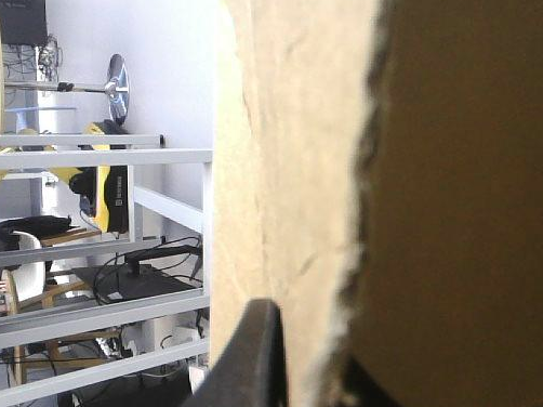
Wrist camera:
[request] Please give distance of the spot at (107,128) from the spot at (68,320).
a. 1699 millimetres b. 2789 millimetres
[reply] a
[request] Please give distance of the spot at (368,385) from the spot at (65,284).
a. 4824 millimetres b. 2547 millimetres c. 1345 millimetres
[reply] b
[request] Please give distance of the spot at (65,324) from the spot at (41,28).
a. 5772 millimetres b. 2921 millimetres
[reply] b
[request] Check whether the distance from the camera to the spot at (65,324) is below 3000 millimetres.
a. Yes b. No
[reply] a
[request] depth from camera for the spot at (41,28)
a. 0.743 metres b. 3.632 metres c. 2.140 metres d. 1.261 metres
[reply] b
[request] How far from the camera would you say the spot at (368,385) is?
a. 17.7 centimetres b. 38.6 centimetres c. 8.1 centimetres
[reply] c
